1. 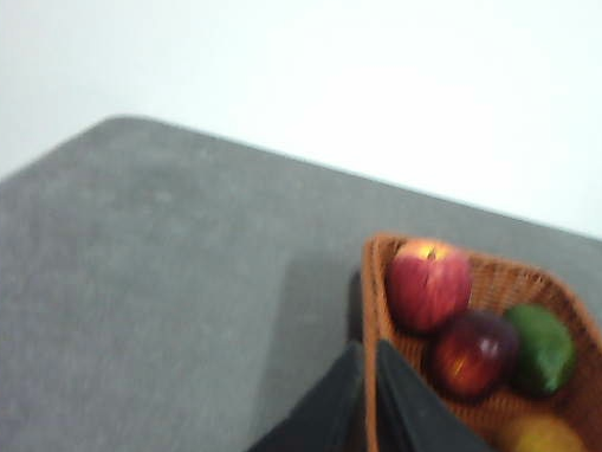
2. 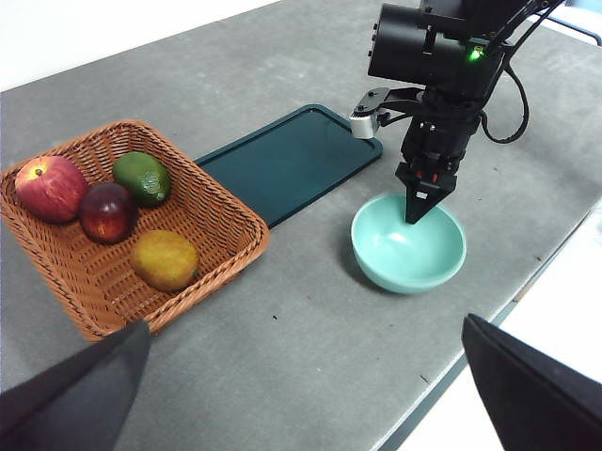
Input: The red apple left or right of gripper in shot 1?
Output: Right.
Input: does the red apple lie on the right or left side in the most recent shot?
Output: Left.
